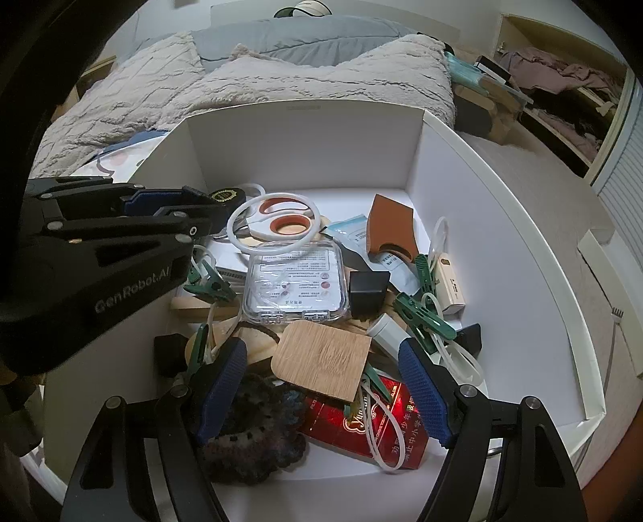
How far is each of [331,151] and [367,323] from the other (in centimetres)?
19.0

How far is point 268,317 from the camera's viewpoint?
0.161m

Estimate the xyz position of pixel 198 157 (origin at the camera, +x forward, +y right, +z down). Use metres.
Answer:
(0.232, -0.141, -0.136)

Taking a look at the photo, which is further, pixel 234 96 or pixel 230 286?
pixel 234 96

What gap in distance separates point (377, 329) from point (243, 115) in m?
0.234

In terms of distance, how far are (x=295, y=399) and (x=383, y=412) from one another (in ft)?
0.178

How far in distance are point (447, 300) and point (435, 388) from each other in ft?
0.428

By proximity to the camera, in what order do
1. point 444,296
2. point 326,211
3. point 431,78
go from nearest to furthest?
point 444,296 < point 326,211 < point 431,78

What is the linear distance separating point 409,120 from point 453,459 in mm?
284

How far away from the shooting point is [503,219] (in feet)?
0.442

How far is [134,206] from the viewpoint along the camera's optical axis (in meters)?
0.104

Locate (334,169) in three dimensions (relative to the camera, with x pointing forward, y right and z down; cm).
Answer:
(27.1, 1.3, -12.6)

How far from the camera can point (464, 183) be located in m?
0.174

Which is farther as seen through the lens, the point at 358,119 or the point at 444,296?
the point at 358,119

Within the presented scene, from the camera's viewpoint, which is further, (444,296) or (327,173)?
(327,173)

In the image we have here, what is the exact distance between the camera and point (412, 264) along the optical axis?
0.647 feet

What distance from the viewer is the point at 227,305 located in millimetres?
176

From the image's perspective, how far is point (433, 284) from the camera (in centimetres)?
19.7

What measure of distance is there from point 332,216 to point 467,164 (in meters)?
0.149

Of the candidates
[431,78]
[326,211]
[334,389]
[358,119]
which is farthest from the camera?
[431,78]

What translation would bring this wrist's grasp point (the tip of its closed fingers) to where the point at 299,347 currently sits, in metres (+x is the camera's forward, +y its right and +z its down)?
(0.017, -0.016, 0.006)

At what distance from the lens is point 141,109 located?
418 millimetres

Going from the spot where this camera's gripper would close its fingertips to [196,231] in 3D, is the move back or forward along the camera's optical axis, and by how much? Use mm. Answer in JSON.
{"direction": "back", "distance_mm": 19}

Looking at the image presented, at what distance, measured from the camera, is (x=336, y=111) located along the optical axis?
0.697ft

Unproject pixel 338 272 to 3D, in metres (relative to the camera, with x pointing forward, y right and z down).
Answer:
(0.186, 0.011, -0.004)

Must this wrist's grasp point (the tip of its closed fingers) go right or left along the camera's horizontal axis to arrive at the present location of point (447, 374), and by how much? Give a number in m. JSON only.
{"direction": "right", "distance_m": 0.046}

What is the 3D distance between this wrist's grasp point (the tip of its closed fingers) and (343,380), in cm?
2.4
